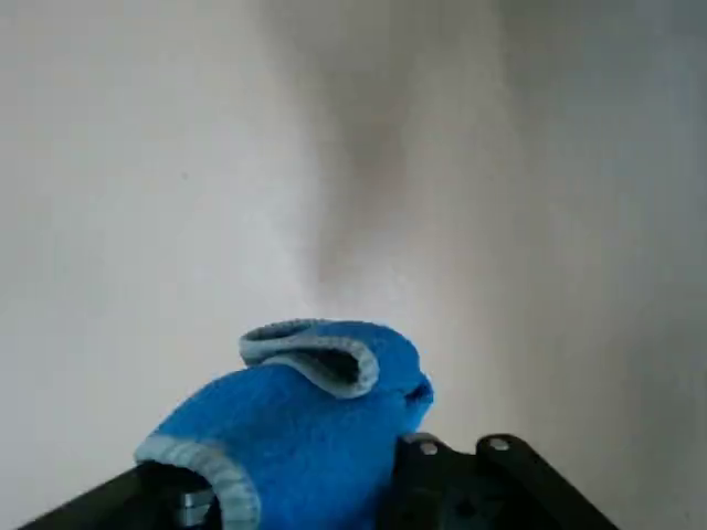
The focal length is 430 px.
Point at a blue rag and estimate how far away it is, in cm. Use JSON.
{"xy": [291, 436], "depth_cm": 9.4}
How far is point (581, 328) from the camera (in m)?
0.316
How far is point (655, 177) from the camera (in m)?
0.275
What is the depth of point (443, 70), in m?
0.252
